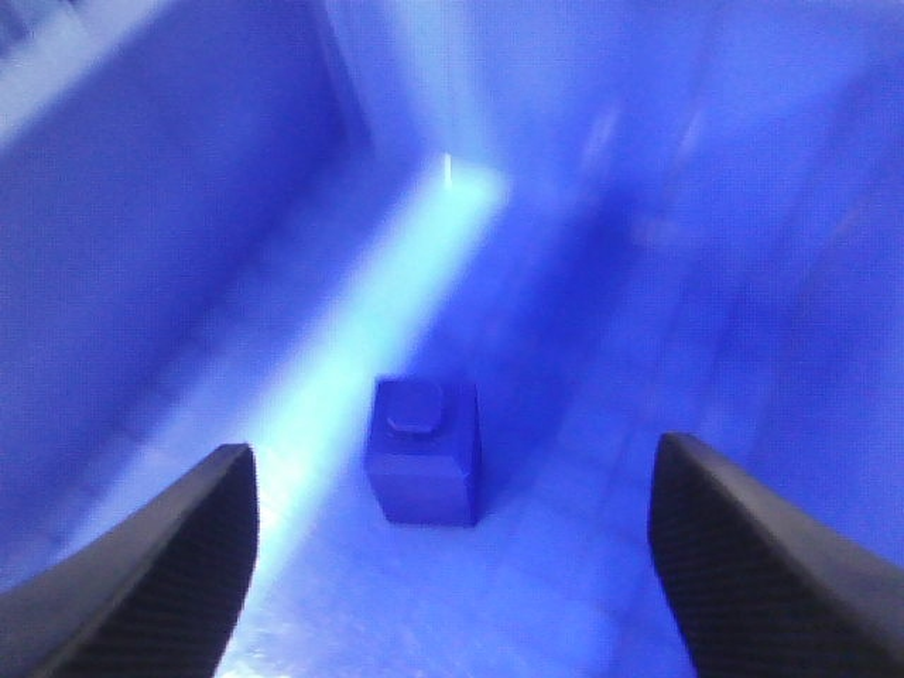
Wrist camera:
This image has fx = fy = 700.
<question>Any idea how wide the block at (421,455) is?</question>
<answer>approx. 5.0 cm</answer>
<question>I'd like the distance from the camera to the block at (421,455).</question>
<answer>approx. 30.2 cm</answer>
